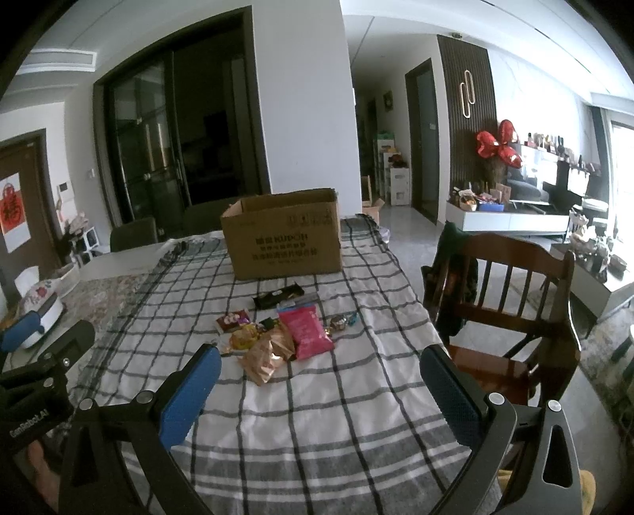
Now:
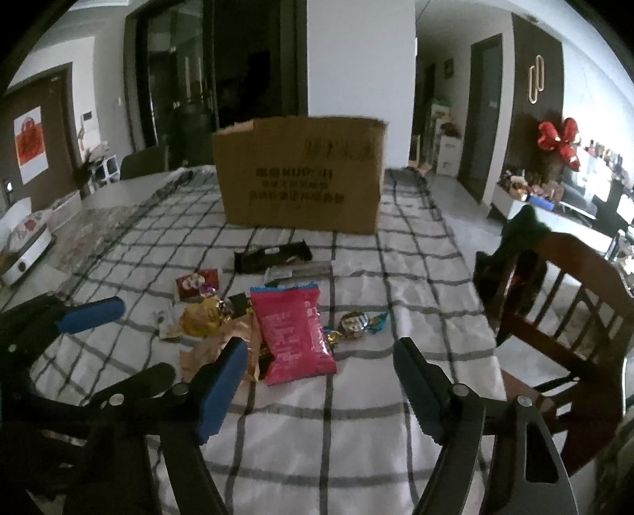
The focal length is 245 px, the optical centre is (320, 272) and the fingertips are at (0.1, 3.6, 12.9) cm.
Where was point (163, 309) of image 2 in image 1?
[214, 338]
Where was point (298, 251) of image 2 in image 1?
[294, 290]
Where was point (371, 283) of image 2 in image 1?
[344, 300]
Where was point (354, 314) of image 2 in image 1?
[338, 316]
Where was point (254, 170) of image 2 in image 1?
[254, 240]
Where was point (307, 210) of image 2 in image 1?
[294, 262]
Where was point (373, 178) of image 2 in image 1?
[333, 234]
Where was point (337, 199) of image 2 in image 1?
[312, 252]
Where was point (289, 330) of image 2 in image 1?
[304, 326]
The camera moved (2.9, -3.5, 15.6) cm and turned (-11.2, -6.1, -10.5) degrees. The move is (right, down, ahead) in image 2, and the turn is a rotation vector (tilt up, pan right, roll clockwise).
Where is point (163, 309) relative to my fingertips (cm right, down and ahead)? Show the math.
In image 1: (214, 338)
Lens distortion: too large to triangulate
Depth by eye ≈ 22.0 cm
Right of the camera ≈ -16.8 cm
Down from the camera ≈ 3.9 cm
From the fingertips = (right, down, depth) - fingertips = (-16.8, 3.9, 22.0) - (0.1, 3.6, 12.9) = (-16.9, 0.3, 9.1) cm
Between the fingers? no
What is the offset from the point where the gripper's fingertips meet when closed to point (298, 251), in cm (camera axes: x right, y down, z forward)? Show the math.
In image 1: (294, 290)
Lens distortion: small
Corrected for the turn = (294, 290) rotated by (11.2, 6.1, 10.5) degrees = (322, 240)
Parallax in x = 322 - 298 = 24 px
Pixels from centre = 322 - 320 = 2 px
Depth = (focal length * move right - pixels from centre * move ahead) / parallax = (245 * 2.9 - 2 * 15.6) / 24 = (710.5 - 31.2) / 24 = 679.3 / 24 = 28.3 cm
Right of the camera = (x - centre x) * depth / focal length = (298 - 320) * 28.3 / 245 = -2.5 cm
Down from the camera = (y - centre y) * depth / focal length = (251 - 272) * 28.3 / 245 = -2.4 cm
From the fingertips = (right, down, depth) - fingertips = (-2.5, -2.4, 28.3) - (0.1, 3.6, 12.9) = (-2.6, -6.0, 15.4) cm
Between the fingers? no
